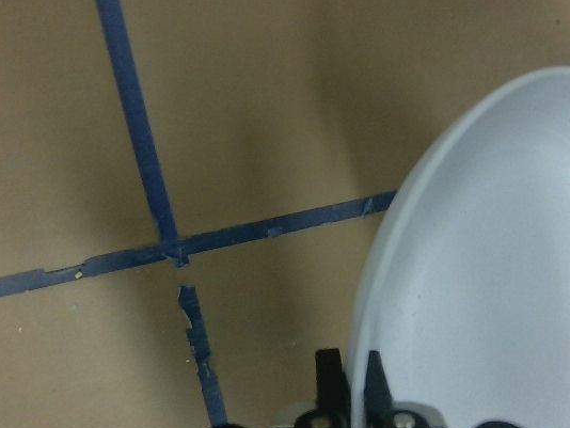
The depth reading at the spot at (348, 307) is 285 mm.
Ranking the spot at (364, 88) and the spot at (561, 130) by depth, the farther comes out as the spot at (364, 88).
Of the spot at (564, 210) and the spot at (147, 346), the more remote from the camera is the spot at (147, 346).
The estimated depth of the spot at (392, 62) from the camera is 245 mm.
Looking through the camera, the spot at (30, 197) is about 240 mm away.
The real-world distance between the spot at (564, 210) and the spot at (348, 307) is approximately 127 mm.
